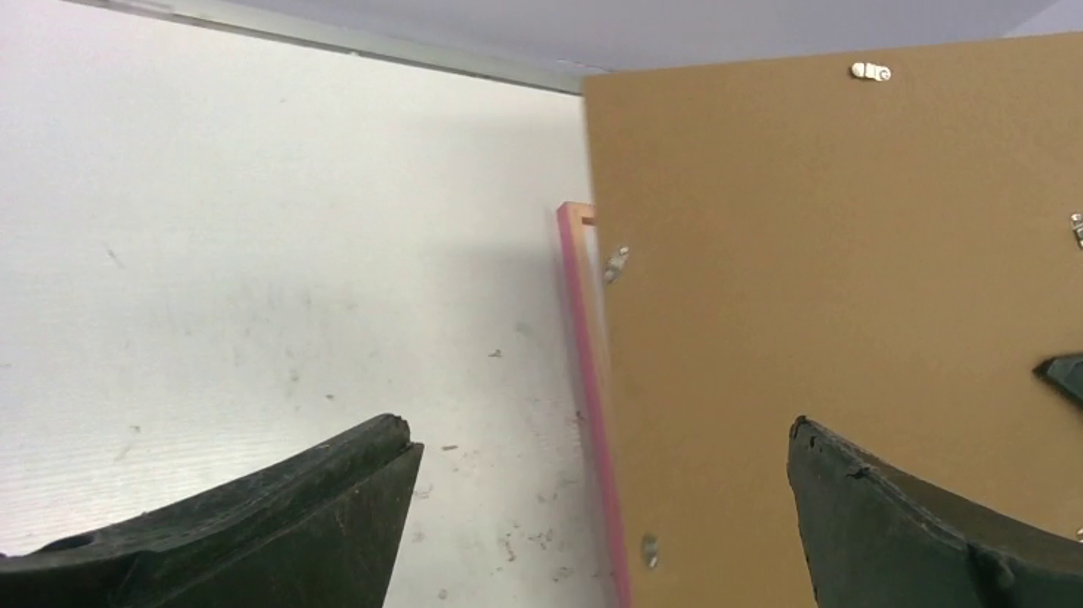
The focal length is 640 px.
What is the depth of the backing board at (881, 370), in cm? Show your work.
True span ≈ 26.2 cm
Endpoints: (610, 391), (1042, 359)
Span in pixels = √((1042 − 610)² + (391 − 359)²) = 433 px
Depth = focal length × true span ÷ span in pixels = 640 × 26.2 ÷ 433 = 38.7 cm
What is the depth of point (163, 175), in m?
0.443
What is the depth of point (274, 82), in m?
0.506
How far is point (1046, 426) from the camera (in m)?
0.386
